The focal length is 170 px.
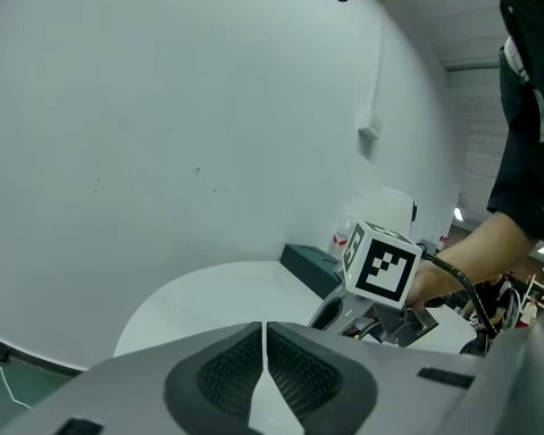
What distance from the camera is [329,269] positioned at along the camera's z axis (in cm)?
42.3

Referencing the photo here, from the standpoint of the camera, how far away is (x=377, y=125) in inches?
22.18

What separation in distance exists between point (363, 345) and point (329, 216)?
0.579 metres

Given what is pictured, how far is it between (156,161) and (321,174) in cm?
48.2

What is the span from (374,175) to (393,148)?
0.194 metres

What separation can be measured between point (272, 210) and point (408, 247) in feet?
1.305

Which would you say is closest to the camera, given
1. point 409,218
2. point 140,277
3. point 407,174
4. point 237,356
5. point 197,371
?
point 197,371

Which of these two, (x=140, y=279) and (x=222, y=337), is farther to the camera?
(x=140, y=279)

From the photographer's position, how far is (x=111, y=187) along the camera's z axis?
32.1cm

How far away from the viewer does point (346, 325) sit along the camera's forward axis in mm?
159

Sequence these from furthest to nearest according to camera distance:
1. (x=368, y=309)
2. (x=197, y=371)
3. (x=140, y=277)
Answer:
(x=140, y=277) > (x=368, y=309) > (x=197, y=371)

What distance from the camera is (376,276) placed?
14.7cm

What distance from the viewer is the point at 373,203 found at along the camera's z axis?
1.911ft

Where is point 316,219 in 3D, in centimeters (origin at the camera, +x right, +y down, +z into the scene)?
(15.4, 0.6, 59.3)

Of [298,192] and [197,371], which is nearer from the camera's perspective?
[197,371]

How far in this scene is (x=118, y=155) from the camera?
315 millimetres

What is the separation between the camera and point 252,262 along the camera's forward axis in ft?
1.603

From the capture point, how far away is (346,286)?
15.5cm

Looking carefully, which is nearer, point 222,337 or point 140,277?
point 222,337

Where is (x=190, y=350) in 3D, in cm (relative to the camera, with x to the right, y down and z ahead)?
(-3.8, 6.1, 6.0)

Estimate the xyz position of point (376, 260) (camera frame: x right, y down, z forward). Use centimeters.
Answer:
(10.1, 3.9, 14.9)

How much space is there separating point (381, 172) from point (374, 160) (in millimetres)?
72

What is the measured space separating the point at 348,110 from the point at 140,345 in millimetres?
796
